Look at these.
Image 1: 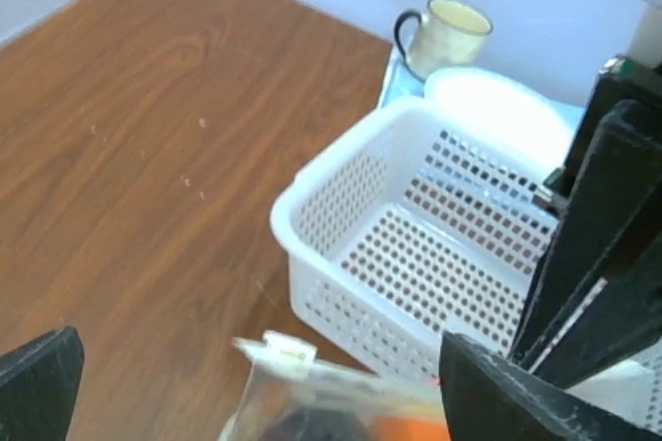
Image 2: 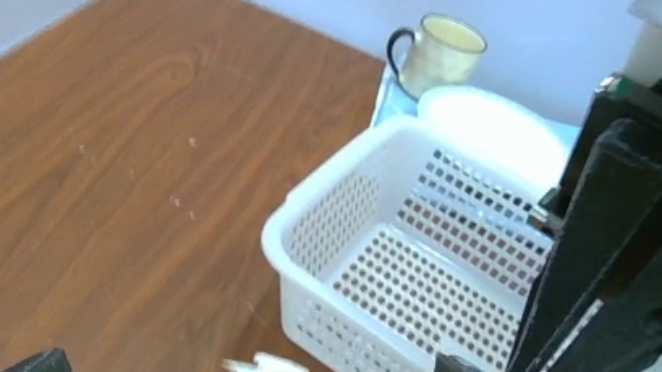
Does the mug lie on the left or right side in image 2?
right
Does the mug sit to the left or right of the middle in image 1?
right
